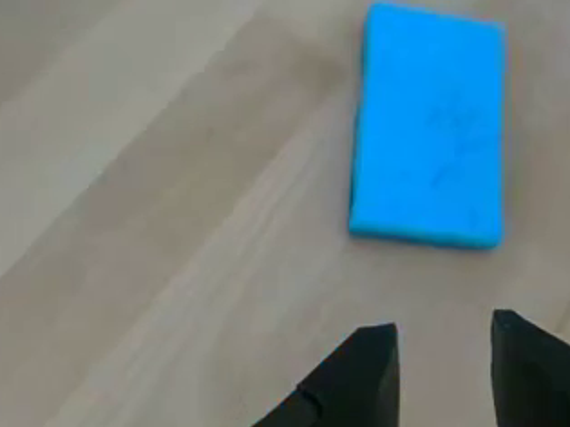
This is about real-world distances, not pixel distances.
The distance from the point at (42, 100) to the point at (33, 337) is nine centimetres.
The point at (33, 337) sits twenty-two centimetres from the camera.
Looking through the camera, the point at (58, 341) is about twenty-two centimetres away.
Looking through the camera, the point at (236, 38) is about twenty-six centimetres away.
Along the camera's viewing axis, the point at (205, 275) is twenty-three centimetres out.
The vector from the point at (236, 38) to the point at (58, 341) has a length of fourteen centimetres.
